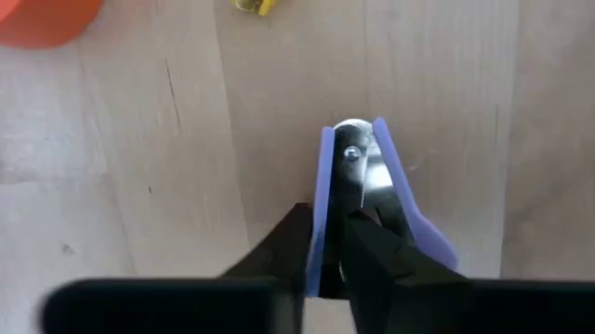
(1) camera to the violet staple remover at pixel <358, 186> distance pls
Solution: 9.8 cm
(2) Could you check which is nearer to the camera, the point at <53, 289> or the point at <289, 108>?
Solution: the point at <289, 108>
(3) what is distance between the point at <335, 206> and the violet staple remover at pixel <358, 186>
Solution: 1.0 cm
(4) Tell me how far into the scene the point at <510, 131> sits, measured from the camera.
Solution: 9.3 cm
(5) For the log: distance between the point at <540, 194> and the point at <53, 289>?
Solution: 18.1 cm
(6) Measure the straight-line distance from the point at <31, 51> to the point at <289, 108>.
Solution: 8.2 cm
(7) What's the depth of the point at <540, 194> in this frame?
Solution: 9.8 cm
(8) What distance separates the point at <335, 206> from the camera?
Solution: 9.9 cm
